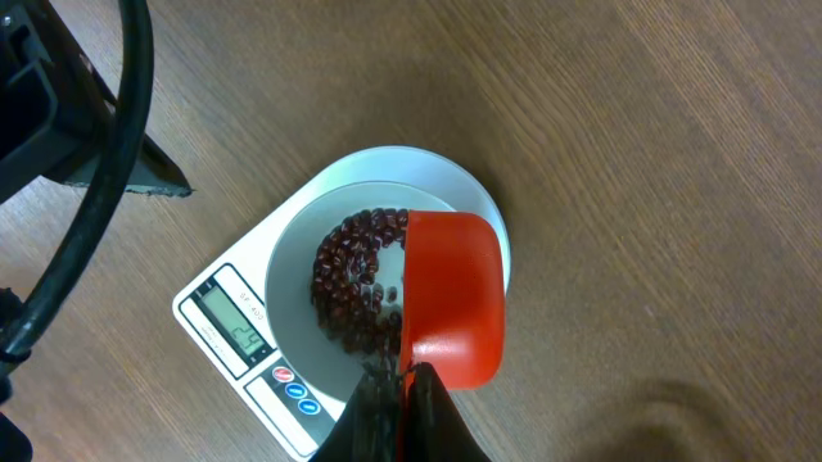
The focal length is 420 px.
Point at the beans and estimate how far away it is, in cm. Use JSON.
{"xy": [353, 279], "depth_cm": 25.9}
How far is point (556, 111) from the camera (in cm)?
29.0
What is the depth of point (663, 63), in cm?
28.6
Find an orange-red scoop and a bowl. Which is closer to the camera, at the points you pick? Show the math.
Orange-red scoop: at (451, 298), depth ~ 11.5 cm
Bowl: at (302, 277), depth ~ 25.0 cm
Depths: 11.5 < 25.0
Answer: orange-red scoop
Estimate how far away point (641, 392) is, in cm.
30.0
